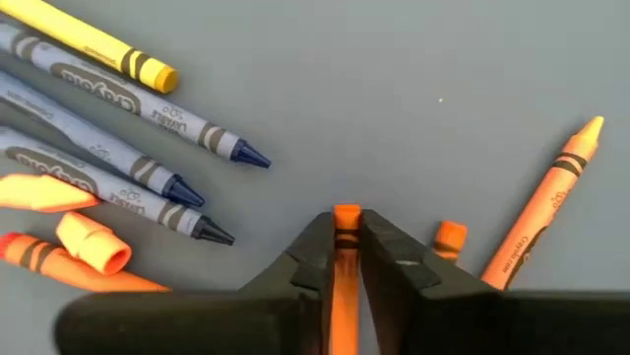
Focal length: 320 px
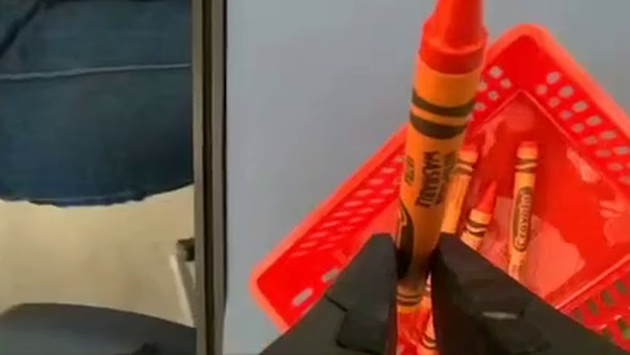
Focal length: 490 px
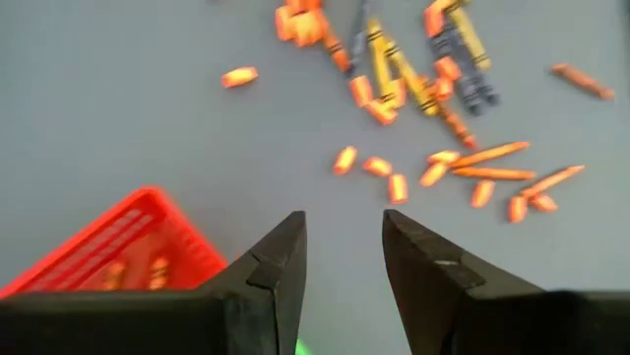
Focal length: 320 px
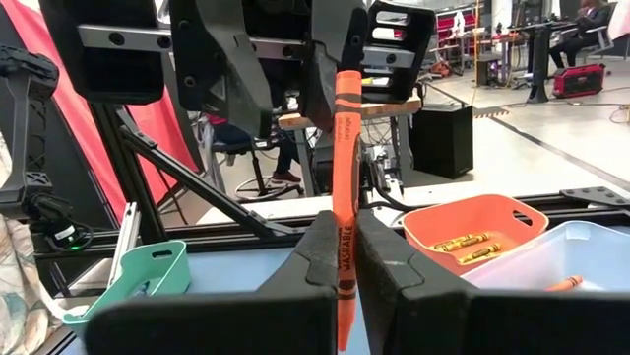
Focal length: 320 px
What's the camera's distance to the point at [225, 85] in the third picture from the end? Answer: About 0.277 m
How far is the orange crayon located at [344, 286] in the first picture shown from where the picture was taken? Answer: About 0.098 m
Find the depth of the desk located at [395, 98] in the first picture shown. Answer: About 0.111 m
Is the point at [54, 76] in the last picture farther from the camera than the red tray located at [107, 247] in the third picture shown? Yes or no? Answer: Yes
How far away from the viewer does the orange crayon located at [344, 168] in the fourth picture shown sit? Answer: About 0.102 m
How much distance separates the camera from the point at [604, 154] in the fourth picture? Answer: About 2.597 m
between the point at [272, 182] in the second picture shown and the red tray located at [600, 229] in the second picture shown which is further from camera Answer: The point at [272, 182] in the second picture shown
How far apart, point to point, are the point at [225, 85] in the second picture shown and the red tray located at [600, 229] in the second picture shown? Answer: About 0.201 m
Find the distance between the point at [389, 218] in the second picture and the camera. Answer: About 0.242 m
